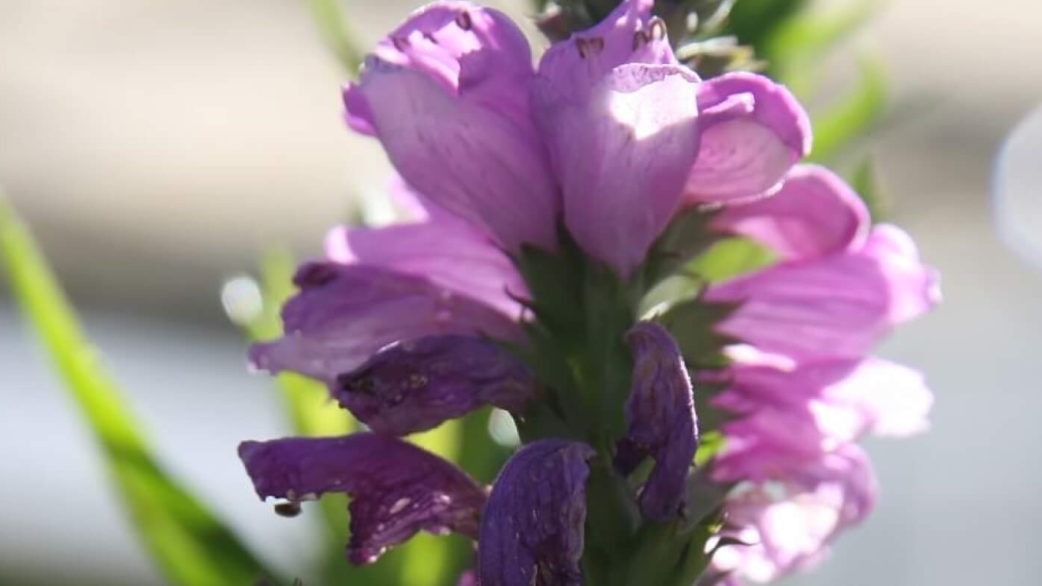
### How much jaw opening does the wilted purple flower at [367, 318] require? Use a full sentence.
The real width of the wilted purple flower at [367, 318] is roughly 11 mm.

